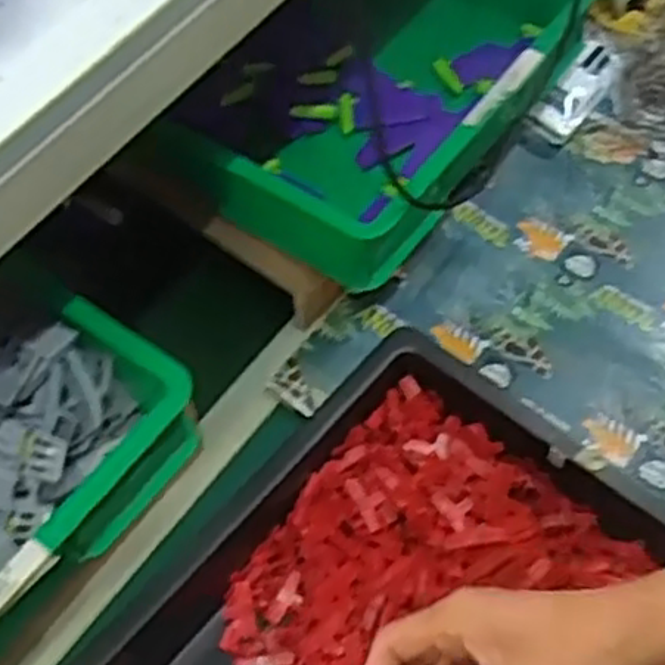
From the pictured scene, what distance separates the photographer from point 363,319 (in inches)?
31.38

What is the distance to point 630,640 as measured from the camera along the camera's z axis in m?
0.404

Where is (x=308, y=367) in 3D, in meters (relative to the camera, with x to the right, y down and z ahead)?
(-0.019, 0.029, 0.756)

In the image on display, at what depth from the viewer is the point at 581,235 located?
0.857m

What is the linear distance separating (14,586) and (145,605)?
0.155 meters

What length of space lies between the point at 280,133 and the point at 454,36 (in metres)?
0.251

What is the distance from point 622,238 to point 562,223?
2.20 inches

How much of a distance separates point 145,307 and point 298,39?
0.290 metres

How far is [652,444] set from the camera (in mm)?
735

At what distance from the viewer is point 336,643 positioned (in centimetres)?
63.4

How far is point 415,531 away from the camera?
2.124 feet

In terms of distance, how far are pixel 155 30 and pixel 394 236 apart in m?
0.290

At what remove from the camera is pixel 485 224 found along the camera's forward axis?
0.852 m

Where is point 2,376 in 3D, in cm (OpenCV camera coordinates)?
(-20.3, 2.8, 57.3)

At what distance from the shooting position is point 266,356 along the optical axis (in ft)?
2.593

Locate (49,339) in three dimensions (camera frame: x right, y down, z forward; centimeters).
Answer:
(-18.4, 0.5, 60.8)

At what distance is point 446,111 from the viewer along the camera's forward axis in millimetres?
821
